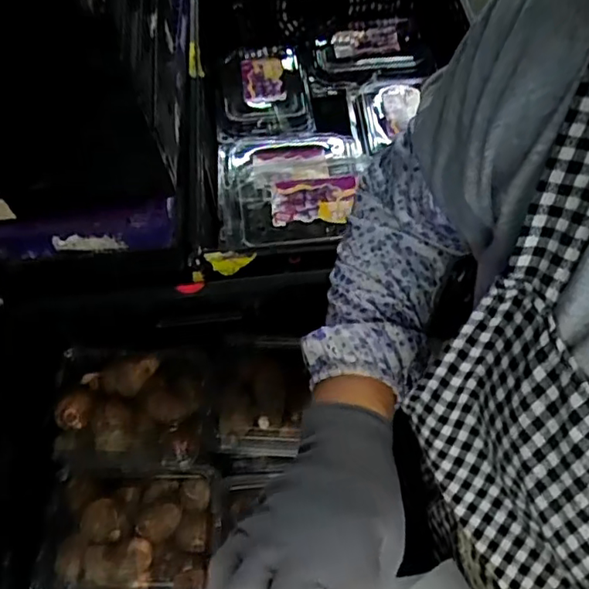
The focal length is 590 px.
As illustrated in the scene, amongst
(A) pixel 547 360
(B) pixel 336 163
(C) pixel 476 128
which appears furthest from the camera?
(B) pixel 336 163

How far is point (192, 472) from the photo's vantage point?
2.025 ft

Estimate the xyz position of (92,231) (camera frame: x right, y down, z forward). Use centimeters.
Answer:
(-19.7, -6.1, 57.8)

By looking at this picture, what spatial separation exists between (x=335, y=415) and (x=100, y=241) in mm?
343

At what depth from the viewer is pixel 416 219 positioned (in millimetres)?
400

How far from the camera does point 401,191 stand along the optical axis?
393 millimetres

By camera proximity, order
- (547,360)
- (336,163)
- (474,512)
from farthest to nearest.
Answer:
(336,163)
(474,512)
(547,360)

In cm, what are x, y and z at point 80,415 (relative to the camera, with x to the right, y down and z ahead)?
(-23.0, 13.0, 63.7)

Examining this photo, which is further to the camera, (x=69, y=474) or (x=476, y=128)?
(x=69, y=474)

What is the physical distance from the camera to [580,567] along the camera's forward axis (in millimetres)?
253

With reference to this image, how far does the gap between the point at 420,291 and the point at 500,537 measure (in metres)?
0.162

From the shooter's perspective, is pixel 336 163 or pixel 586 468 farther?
pixel 336 163

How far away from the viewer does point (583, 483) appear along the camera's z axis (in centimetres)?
24.4

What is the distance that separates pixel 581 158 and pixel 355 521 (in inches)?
7.62

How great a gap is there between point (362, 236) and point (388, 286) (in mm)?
42

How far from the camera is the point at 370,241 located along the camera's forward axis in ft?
1.370

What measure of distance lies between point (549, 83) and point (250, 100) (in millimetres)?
693

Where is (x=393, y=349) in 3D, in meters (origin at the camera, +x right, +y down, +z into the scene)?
(0.063, 0.035, 0.379)

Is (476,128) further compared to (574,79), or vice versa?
(476,128)

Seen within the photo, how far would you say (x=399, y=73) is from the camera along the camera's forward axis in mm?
911

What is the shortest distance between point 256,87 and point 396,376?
658 millimetres

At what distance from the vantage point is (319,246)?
2.066 feet

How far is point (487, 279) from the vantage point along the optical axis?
32.2 cm
